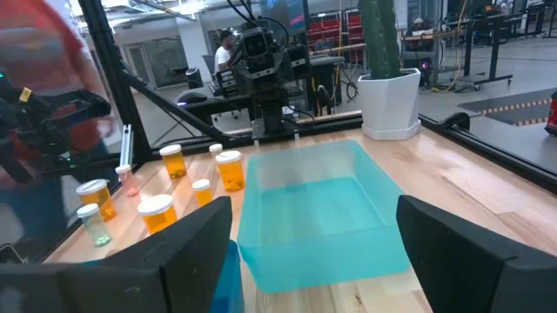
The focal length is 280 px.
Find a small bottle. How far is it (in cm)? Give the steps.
Pixel: (88, 212)
Edge pixels: (85, 205), (105, 245)
Size in the image = sqrt((105 - 85)**2 + (245 - 205)**2) = 45 px
Actual size ~ 6.8 cm
Depth = focal length * actual size / size in the image = 280 * 6.8 / 45 = 42.3 cm
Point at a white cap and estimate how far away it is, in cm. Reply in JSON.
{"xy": [157, 203], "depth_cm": 38.3}
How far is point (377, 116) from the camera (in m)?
0.636
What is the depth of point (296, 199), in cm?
47.1
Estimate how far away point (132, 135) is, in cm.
74.5
